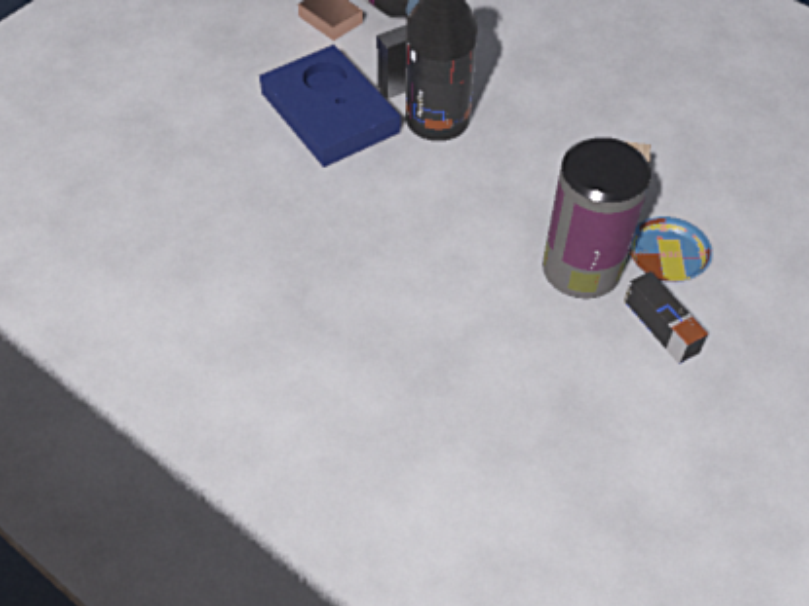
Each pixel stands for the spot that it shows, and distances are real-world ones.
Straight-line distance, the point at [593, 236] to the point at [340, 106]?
About 29.2 cm
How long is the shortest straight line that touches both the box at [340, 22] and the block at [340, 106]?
About 3.1 cm
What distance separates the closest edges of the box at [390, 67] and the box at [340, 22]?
About 7.9 cm
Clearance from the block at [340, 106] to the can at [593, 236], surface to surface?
About 18.9 cm
